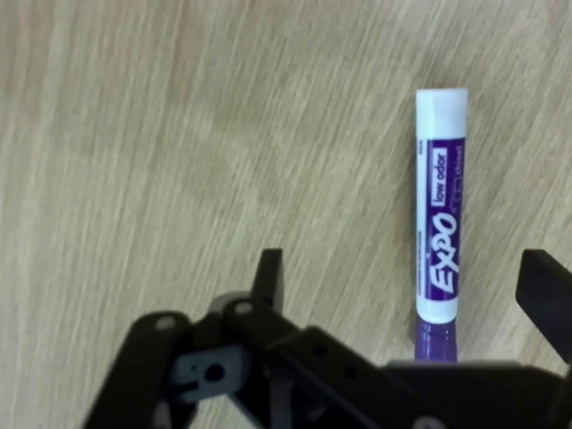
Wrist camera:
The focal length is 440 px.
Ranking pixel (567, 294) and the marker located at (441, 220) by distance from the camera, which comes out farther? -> marker located at (441, 220)
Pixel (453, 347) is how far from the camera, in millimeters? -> 180
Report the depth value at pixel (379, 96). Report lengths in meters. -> 0.165
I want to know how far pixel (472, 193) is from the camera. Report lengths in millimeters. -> 174
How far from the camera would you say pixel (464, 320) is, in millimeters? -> 189
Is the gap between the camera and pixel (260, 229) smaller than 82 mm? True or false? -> False.
